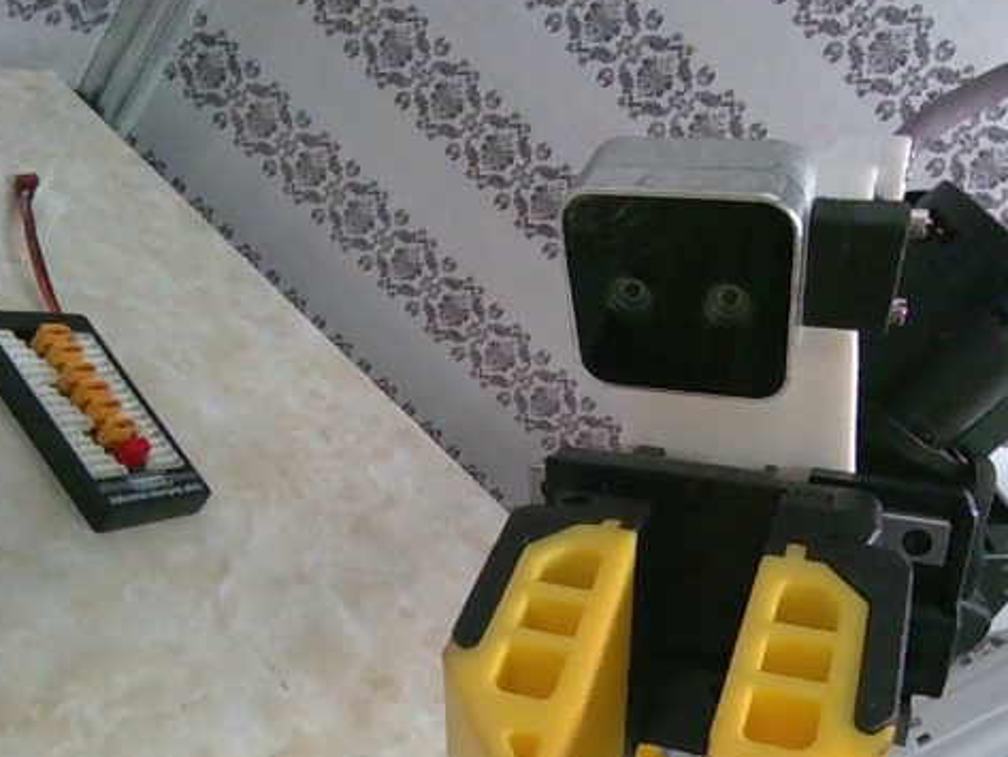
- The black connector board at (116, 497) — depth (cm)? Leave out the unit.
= 43.5
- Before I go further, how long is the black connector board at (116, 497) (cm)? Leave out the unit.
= 14.4
